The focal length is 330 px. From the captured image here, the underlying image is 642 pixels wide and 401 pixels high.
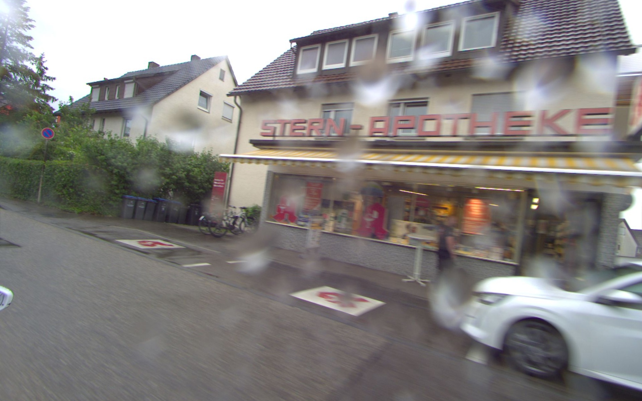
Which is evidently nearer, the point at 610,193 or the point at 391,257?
the point at 610,193

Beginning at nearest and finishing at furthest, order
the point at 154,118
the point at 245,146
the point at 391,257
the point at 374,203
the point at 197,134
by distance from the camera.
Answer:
the point at 391,257
the point at 374,203
the point at 245,146
the point at 154,118
the point at 197,134

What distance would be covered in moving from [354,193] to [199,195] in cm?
992

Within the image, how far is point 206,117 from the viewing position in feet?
72.8

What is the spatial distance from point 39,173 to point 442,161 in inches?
608

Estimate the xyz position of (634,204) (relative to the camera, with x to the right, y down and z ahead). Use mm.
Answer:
(8062, -124, 8523)

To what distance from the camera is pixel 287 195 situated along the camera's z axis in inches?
439

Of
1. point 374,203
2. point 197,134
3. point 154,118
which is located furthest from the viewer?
point 197,134

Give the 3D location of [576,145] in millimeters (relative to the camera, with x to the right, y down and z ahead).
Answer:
(4974, -1202, 6468)

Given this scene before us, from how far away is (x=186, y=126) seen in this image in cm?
2092

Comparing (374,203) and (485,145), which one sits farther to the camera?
(374,203)

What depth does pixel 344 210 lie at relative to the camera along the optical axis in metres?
10.2

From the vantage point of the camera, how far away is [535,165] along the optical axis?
6.30 metres

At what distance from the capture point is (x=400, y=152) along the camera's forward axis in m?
8.69

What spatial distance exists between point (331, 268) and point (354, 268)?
0.84 m

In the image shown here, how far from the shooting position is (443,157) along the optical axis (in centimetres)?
786

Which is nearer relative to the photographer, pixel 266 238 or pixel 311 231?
pixel 311 231

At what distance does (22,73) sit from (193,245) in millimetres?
25608

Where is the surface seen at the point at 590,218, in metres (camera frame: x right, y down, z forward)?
(6.85, 0.22, 8.45)

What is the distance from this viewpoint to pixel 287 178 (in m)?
11.7

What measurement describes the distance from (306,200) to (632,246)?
254ft

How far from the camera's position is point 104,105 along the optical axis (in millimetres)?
21696

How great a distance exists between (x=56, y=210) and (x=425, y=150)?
45.7ft
